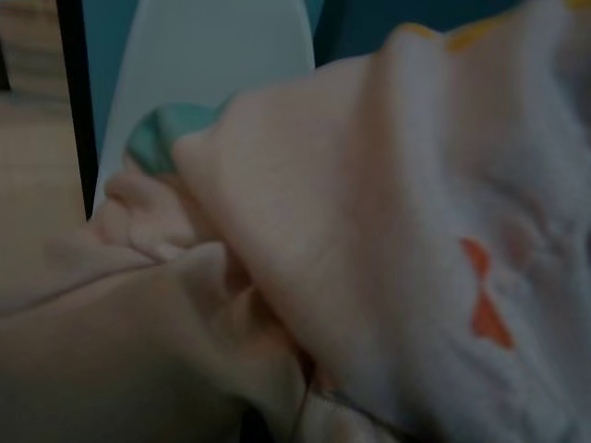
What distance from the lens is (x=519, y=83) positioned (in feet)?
0.257

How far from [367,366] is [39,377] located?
0.213 ft

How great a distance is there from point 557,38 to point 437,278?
0.057 m

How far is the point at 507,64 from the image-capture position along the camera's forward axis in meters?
0.080

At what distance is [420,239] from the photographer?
0.232 ft

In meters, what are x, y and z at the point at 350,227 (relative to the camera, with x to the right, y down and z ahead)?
(0.010, 0.001, 0.075)

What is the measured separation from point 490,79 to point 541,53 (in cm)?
1.2

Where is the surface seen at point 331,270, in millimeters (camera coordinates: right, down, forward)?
(6, 10, 72)

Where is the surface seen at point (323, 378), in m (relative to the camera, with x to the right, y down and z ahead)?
(0.005, 0.030, 0.071)

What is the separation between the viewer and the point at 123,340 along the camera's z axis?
3.07 inches

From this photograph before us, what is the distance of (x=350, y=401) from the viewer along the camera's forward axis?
2.77 inches

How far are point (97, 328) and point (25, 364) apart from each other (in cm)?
1.4

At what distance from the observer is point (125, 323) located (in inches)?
3.11

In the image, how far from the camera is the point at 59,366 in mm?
76

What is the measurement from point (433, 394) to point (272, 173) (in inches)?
2.08

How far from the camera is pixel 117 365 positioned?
0.252ft

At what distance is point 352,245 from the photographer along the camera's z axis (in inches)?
2.91
